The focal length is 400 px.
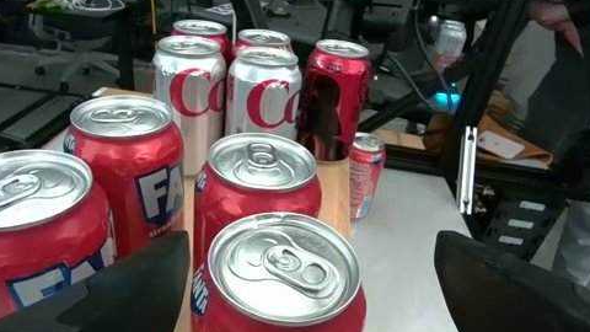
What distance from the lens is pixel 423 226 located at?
24.89 inches

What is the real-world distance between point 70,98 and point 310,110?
10.062 ft

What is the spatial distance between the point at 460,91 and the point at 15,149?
824 mm

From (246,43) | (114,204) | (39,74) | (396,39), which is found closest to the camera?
(114,204)

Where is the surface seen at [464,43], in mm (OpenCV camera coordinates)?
(477, -346, 1162)

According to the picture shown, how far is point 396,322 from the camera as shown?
0.465 meters

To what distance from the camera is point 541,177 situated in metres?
0.810

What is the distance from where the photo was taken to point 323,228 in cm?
15.5

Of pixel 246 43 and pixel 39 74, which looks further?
pixel 39 74

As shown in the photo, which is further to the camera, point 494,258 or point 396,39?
point 396,39

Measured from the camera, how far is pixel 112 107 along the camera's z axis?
222 millimetres

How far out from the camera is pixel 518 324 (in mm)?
75

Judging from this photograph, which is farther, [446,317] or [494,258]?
[446,317]

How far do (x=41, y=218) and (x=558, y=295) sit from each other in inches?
6.06

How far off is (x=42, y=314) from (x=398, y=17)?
572mm

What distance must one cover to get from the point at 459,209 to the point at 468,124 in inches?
6.22

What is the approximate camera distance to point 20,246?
13.5cm

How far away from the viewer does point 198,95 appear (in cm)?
33.8

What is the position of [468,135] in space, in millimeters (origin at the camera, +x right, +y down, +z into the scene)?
(310, -53, 730)

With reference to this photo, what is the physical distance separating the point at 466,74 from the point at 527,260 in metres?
0.428

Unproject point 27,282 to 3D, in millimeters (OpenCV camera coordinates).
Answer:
(-98, 43, 139)

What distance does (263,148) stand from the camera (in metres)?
0.206

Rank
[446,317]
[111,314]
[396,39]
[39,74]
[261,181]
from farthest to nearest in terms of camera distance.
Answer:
[39,74]
[396,39]
[446,317]
[261,181]
[111,314]
